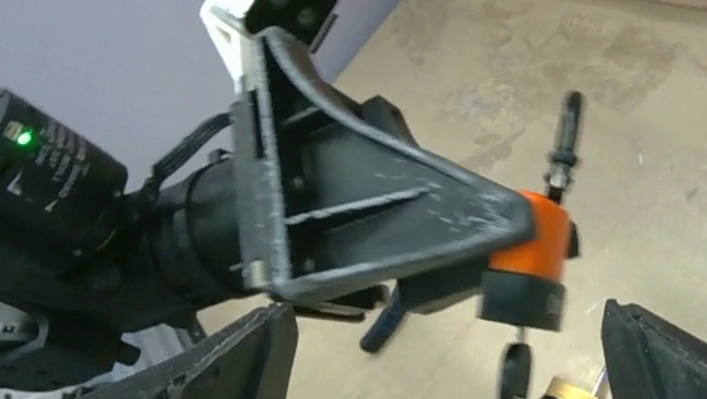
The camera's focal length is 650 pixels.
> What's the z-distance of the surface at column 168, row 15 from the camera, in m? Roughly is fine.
The surface at column 168, row 15 sits about 0.72 m away.
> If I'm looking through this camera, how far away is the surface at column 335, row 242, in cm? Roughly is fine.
Around 22 cm.
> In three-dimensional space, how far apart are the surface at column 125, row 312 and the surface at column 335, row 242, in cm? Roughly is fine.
I get 13 cm.
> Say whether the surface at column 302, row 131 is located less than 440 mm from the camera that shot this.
Yep
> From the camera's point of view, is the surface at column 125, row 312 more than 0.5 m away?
Nope
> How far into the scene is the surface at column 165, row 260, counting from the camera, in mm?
Close to 278 mm.
